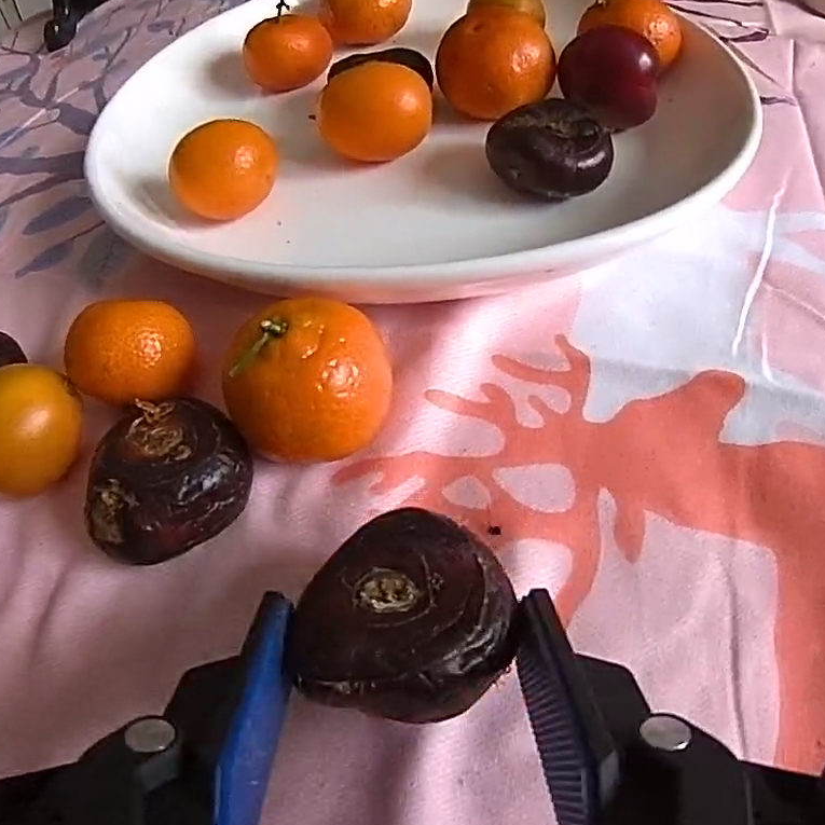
Operator: I'd like to know the width of the dark purple fruit at (402,630). No need to be exact.
Robot: Approximately 0.04 m
Operator: width of the orange at (306,382)? No need to be exact.
Robot: Approximately 0.04 m
Operator: For this photo, is the white plate or the orange at (306,382) closer to the camera?
Robot: The orange
